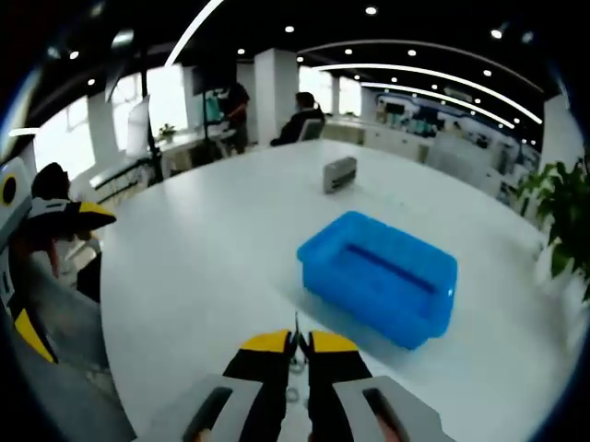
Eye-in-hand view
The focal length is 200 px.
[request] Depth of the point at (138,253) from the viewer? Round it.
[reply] 27 cm.
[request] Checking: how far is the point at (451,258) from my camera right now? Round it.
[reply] 19 cm.
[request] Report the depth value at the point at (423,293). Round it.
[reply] 21 cm.
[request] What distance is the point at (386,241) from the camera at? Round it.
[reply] 25 cm.
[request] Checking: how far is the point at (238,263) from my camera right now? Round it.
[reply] 26 cm.
